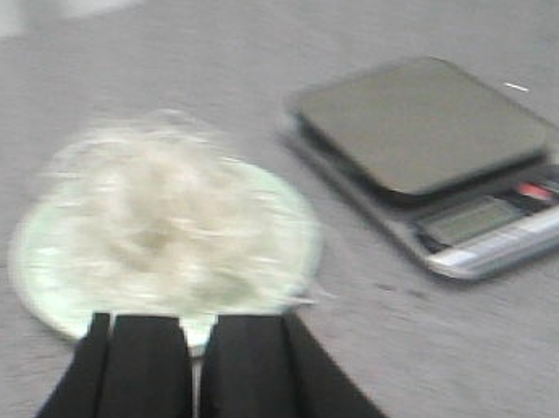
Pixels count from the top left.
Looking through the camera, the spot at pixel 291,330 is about 0.110 m away.
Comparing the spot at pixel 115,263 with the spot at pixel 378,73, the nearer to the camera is the spot at pixel 115,263.
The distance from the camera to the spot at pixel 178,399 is 0.094 m.
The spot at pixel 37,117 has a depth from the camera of 0.642 m.
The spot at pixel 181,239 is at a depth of 0.425 m.
